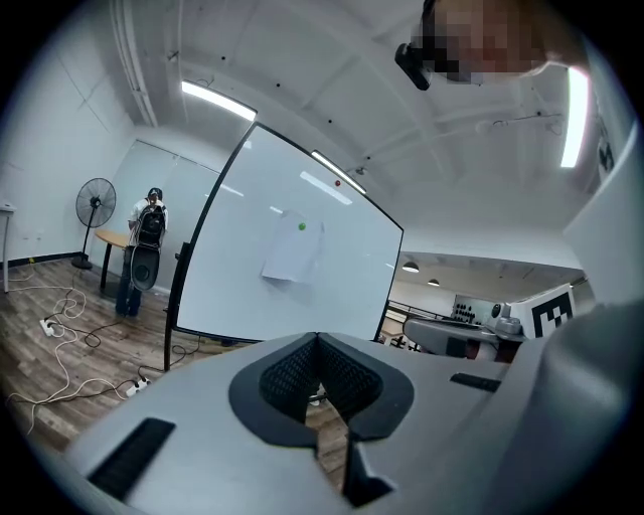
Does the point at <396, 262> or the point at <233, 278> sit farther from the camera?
point at <396, 262>

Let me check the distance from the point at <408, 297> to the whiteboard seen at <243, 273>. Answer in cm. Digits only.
647.0

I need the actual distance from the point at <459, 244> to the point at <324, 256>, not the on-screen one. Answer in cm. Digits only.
398.2

